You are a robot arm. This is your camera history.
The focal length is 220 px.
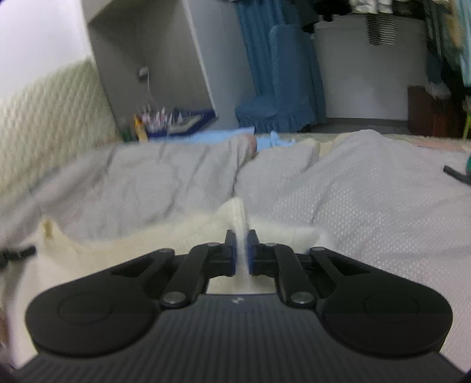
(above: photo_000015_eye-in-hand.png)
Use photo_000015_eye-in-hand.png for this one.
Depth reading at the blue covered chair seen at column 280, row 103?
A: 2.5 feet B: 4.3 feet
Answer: B
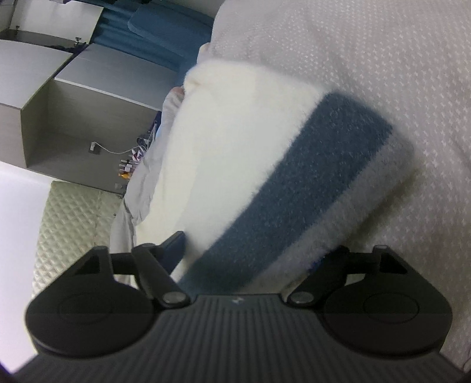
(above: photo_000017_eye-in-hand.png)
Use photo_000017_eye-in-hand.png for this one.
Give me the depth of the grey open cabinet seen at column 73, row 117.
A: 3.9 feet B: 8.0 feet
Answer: A
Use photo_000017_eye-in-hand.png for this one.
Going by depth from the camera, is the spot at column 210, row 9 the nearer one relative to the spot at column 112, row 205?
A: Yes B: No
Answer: B
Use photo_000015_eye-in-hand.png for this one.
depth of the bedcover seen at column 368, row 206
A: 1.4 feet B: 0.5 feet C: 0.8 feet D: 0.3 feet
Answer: C
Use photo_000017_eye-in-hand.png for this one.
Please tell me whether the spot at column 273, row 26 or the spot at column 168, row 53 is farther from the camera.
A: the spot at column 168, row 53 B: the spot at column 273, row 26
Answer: A
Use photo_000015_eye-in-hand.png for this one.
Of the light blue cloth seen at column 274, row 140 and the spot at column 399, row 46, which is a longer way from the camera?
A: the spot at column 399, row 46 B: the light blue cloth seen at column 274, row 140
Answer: A
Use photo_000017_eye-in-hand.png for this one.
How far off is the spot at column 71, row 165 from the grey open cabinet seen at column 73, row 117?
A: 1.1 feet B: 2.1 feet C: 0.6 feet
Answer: A
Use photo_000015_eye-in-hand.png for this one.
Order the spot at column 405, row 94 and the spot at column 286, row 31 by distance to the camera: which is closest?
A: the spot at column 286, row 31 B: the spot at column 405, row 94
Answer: A
